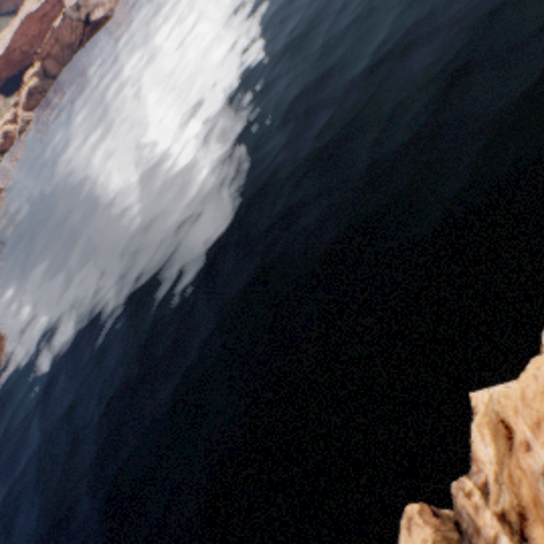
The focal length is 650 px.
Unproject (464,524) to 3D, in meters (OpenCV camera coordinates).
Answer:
(3.59, 4.88, 12.64)

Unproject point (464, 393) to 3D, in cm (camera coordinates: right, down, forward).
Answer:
(790, 523, 2825)

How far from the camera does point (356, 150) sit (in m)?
44.7

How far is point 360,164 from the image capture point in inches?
1708

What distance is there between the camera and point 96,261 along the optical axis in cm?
6526

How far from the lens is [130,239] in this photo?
204 feet

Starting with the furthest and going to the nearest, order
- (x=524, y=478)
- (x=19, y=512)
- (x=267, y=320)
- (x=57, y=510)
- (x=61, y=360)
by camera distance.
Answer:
1. (x=61, y=360)
2. (x=19, y=512)
3. (x=57, y=510)
4. (x=267, y=320)
5. (x=524, y=478)

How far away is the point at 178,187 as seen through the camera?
61.7 meters

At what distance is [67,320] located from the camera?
6150 cm

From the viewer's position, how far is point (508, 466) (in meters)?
11.5

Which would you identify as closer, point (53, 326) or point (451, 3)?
point (451, 3)

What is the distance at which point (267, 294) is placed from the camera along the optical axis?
4182 cm

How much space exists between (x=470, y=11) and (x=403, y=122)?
358 inches

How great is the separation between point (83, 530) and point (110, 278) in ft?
86.3

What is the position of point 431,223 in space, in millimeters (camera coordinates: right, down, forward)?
(8149, -2440, 35710)

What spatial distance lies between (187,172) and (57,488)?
103 ft

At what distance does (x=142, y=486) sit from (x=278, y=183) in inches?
945

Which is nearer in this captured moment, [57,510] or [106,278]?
[57,510]

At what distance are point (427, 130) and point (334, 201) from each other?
22.6 feet

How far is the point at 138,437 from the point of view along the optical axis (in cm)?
4199

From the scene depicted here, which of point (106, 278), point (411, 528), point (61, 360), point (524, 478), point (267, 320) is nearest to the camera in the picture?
point (524, 478)

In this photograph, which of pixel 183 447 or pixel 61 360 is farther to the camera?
pixel 61 360

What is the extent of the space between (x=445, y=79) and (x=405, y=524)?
109 ft
